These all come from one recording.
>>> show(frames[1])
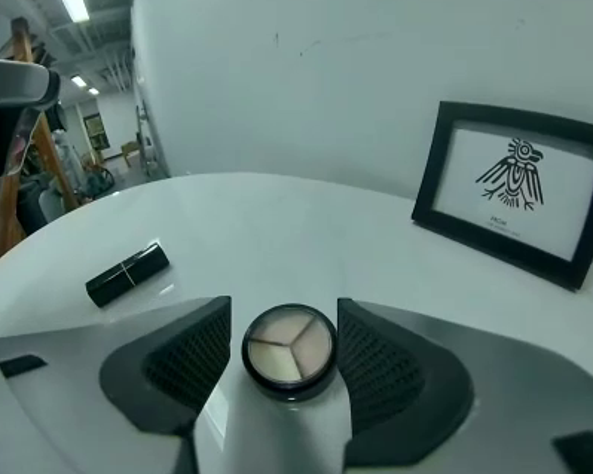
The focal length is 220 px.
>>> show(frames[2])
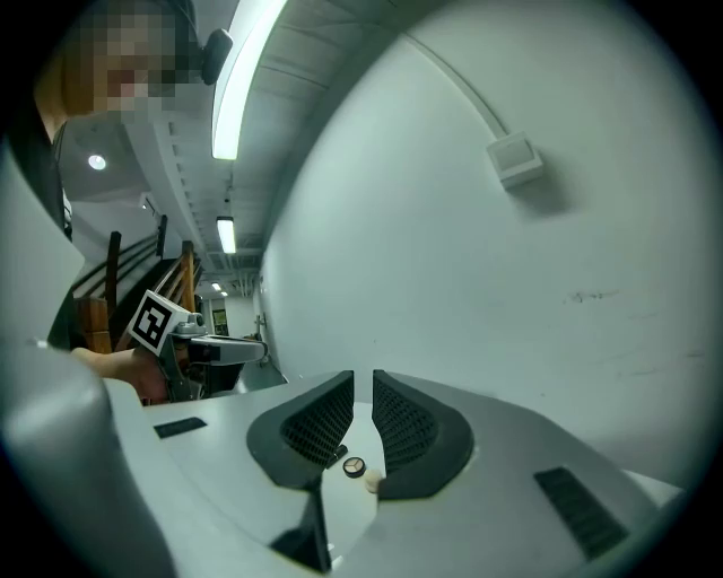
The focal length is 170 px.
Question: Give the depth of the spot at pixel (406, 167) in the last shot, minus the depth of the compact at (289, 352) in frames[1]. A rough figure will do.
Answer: 33 centimeters

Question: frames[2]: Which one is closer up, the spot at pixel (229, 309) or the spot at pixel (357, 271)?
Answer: The spot at pixel (357, 271)

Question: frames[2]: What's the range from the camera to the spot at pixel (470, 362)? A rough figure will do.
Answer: 34 centimeters

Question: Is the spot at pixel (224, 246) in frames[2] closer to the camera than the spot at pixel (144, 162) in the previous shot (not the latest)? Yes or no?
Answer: Yes

